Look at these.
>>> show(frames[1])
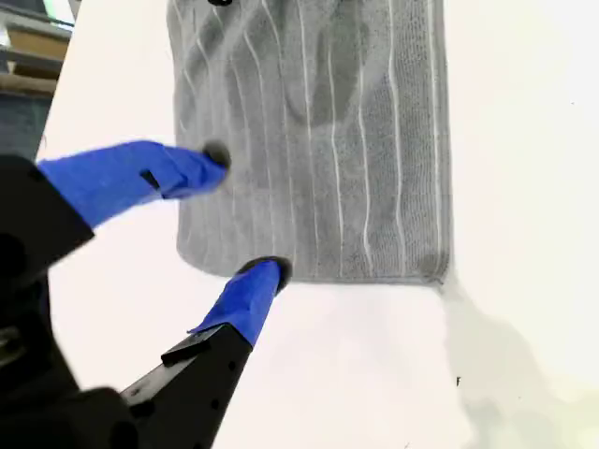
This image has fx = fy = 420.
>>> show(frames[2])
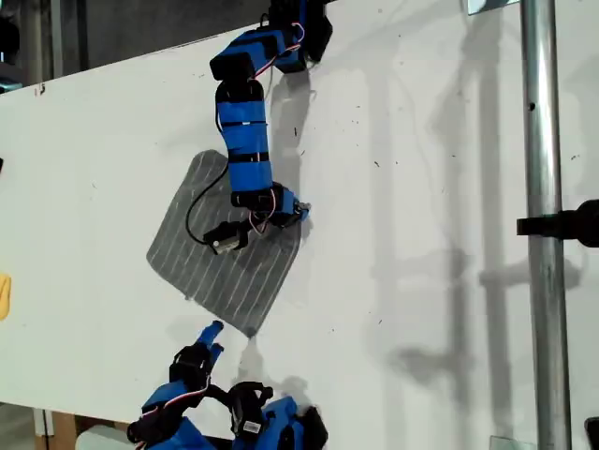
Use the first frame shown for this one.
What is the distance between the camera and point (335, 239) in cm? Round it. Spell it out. Twenty-eight centimetres.
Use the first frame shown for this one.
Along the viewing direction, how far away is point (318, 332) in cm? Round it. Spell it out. Thirty centimetres.
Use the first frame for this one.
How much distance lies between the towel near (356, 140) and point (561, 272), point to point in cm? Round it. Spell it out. Thirteen centimetres.
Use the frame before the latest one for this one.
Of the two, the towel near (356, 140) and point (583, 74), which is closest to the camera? Point (583, 74).
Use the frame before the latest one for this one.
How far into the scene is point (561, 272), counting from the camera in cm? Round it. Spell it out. Twenty-one centimetres.
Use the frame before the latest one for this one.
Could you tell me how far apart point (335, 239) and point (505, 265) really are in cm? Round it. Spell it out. Ten centimetres.
